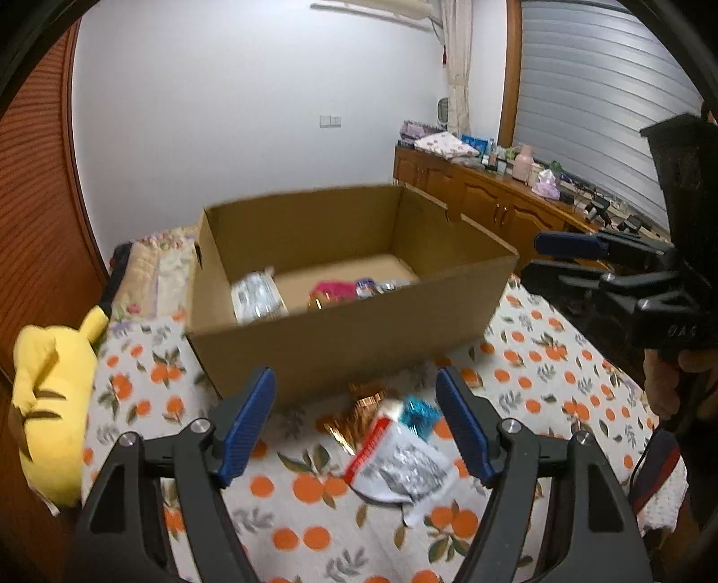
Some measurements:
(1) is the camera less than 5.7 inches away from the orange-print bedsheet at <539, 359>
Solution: No.
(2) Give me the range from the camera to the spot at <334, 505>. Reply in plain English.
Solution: 6.7 inches from the camera.
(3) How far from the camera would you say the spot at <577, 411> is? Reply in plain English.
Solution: Somewhere near 9.1 inches.
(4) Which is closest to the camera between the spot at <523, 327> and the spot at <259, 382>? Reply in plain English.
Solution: The spot at <259, 382> is closer to the camera.
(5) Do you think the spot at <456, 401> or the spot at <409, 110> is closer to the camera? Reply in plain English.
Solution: The spot at <456, 401> is closer.
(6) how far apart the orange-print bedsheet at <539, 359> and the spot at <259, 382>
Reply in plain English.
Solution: approx 13.5 inches
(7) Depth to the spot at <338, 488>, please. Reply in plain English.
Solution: Roughly 7.2 inches.
